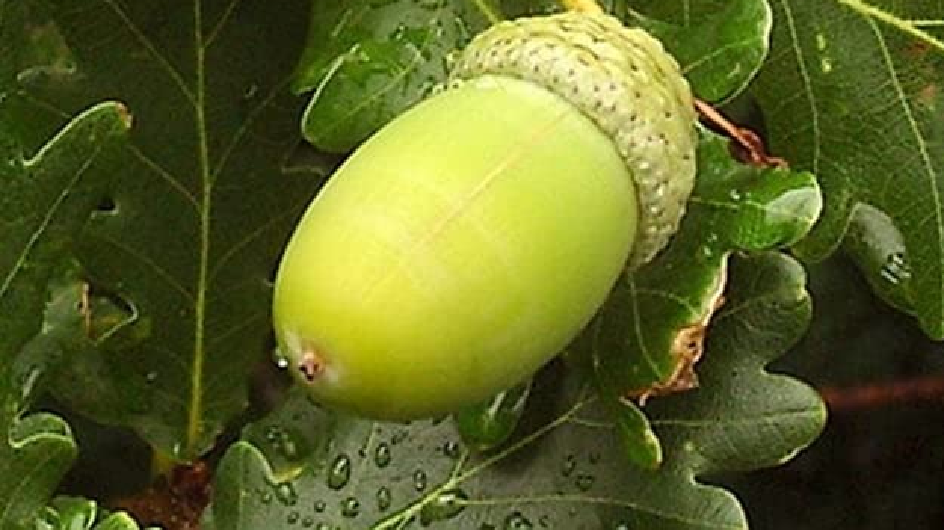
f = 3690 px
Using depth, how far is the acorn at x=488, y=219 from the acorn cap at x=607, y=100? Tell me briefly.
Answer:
Around 0.013 m, point to point.
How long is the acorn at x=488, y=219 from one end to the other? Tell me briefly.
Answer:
Best guess, 0.029 m.
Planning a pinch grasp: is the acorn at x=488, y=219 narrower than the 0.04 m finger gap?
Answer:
yes
